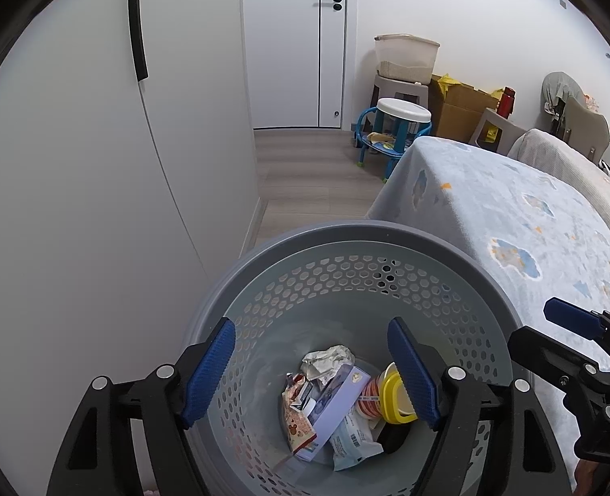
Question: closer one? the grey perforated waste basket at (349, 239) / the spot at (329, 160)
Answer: grey perforated waste basket at (349, 239)

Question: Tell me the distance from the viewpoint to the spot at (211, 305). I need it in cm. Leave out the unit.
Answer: 16.1

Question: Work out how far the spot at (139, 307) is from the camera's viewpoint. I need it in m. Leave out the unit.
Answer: 0.288

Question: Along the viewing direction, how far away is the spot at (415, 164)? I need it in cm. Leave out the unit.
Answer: 41.5

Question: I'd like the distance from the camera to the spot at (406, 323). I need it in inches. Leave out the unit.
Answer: 10.4

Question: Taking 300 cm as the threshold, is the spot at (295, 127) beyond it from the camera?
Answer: No

